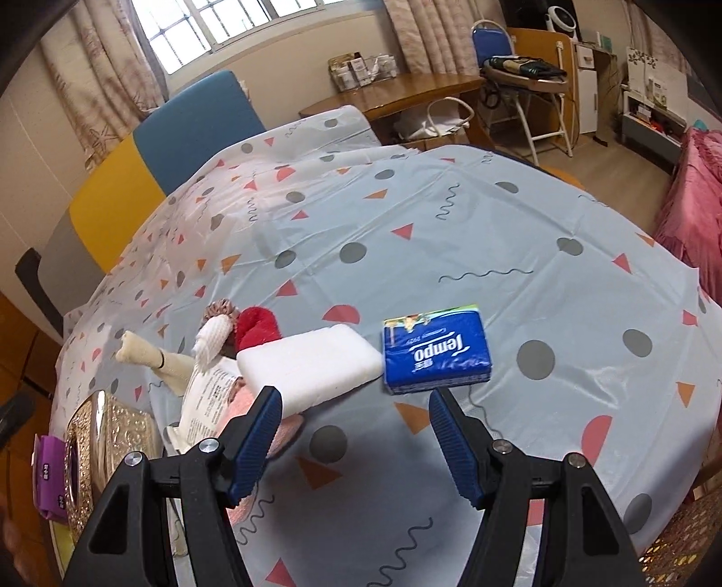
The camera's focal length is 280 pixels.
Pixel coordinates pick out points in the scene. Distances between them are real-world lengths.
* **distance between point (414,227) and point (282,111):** 1.032 m.
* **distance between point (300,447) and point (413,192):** 0.319 m.
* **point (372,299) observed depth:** 0.258 m.
